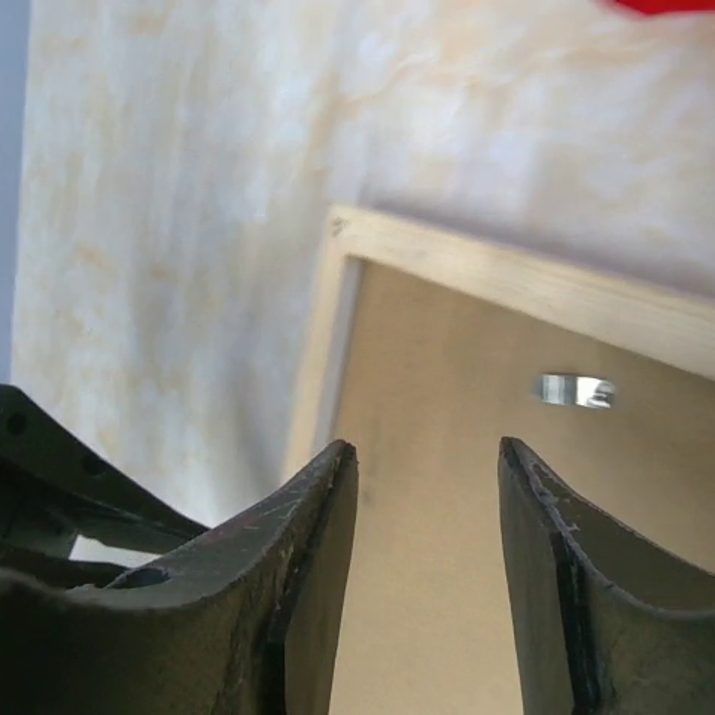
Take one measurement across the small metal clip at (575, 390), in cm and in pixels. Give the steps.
True size ≈ 2.1 cm
Opposite edges: (537, 387), (612, 394)
Size in the image = √((612 − 537)² + (394 − 387)²) = 75 px
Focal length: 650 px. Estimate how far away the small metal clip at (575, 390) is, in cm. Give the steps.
Depth = focal length × true size ÷ size in the image = 650 × 2.1 ÷ 75 = 18.2 cm
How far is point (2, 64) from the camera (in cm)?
49.9
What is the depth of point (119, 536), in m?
0.244
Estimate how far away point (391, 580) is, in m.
0.223
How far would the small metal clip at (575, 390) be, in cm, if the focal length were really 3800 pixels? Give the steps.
Depth = focal length × true size ÷ size in the image = 3800 × 2.1 ÷ 75 = 106.4 cm
